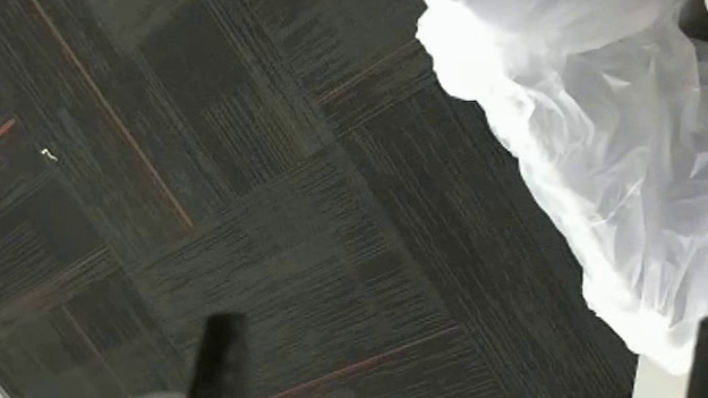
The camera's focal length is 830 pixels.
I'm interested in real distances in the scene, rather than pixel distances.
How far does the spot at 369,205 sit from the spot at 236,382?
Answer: about 55.3 inches
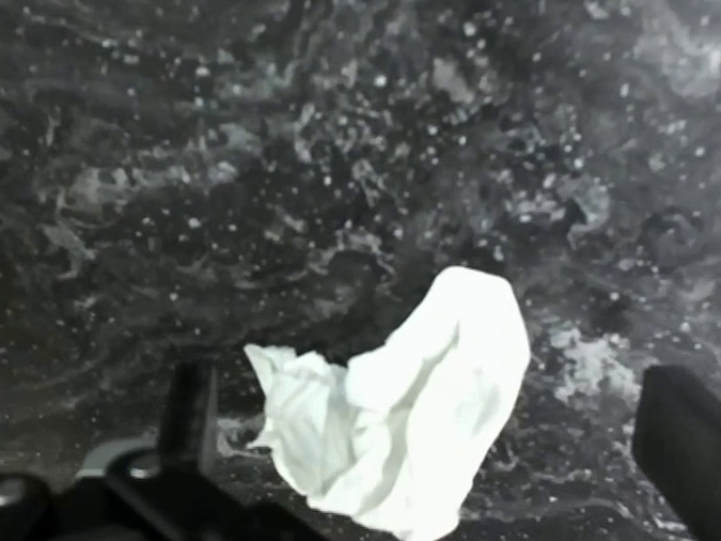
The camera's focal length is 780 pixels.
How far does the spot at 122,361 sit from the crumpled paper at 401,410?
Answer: about 3.1 inches
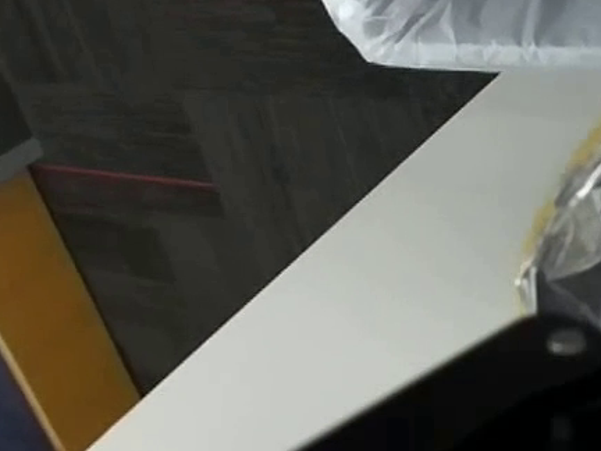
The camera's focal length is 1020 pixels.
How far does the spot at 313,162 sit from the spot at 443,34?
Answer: about 55.6 inches
